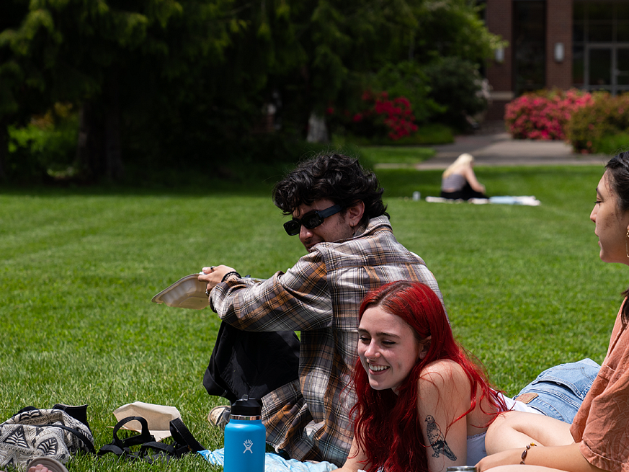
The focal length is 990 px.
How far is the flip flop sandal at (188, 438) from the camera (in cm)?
481.6
